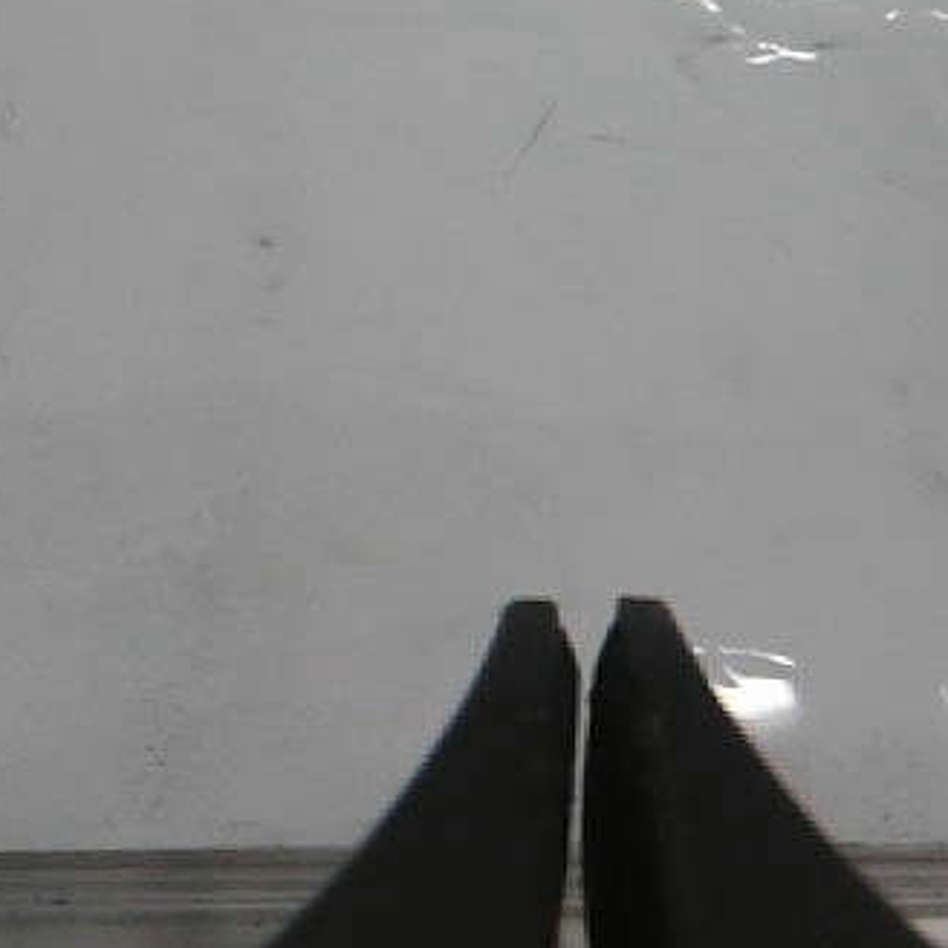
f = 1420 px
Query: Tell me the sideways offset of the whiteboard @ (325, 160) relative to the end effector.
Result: 4.6 cm left.
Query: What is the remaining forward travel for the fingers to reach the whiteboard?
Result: 16.1 cm.
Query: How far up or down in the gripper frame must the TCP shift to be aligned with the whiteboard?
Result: 0.3 cm up.
